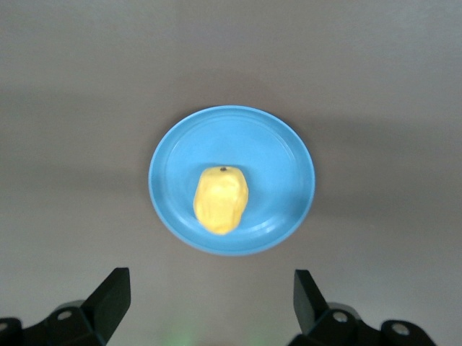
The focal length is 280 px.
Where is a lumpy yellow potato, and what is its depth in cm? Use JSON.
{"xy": [221, 199], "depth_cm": 30.6}
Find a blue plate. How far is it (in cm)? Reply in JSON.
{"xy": [281, 165], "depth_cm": 33.9}
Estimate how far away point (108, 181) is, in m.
0.360
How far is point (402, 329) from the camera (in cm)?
9.4
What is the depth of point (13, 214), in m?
0.384
